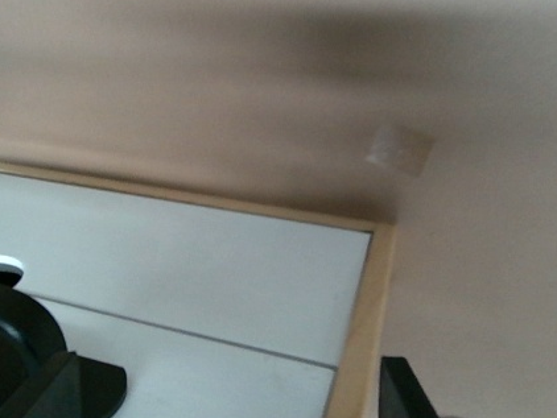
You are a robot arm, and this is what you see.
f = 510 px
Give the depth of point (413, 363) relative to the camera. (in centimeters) I'd estimate 31.6 cm.
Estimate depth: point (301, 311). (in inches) Maybe 8.1 in.
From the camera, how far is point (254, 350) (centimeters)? Estimated at 18.9 cm.
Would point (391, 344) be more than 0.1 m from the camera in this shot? yes
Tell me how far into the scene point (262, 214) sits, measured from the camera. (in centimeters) The depth is 27.4 cm.
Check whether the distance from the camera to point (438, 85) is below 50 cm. yes
